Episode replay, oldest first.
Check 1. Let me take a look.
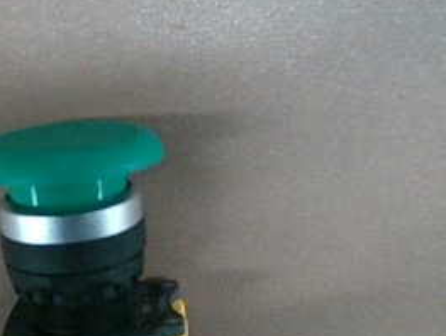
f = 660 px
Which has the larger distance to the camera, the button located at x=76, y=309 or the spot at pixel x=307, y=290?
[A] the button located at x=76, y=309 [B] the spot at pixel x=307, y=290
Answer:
B
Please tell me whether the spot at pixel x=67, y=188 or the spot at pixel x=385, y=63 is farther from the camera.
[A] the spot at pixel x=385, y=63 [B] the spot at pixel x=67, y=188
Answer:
A
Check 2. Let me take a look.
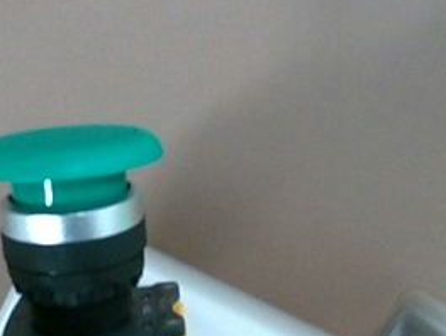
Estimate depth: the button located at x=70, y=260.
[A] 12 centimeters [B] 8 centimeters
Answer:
A
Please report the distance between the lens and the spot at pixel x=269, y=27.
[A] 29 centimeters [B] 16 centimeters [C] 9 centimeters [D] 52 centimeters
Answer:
A
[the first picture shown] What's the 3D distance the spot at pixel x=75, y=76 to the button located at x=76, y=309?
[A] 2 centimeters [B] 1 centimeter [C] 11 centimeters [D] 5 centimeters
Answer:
D
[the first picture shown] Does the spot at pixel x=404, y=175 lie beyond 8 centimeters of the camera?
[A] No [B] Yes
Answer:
B
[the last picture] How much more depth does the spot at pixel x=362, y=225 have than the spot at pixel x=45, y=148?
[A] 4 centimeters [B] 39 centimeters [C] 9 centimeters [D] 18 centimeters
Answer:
D
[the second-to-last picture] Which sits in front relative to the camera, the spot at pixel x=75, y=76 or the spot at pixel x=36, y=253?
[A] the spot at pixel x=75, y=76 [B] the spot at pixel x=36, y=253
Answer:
B
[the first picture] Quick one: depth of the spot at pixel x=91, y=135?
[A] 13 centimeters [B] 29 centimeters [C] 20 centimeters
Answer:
A
